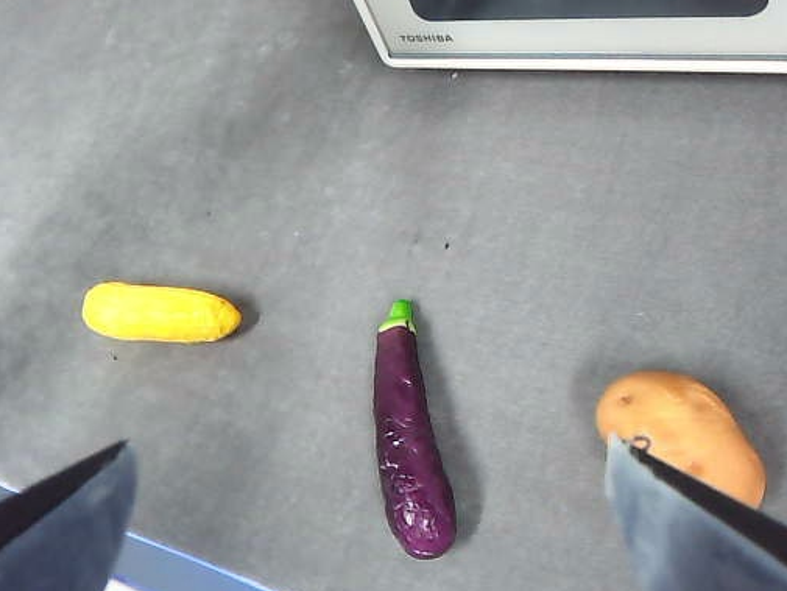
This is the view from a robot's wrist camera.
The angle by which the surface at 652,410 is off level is 15 deg.
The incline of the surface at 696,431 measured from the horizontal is 7 deg.
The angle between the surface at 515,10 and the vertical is 3 deg.
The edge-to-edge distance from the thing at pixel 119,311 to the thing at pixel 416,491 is 11 centimetres.
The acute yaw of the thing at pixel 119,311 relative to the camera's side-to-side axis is 9 deg.
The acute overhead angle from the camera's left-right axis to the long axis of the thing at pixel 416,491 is 78 deg.
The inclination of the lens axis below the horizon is 59 deg.
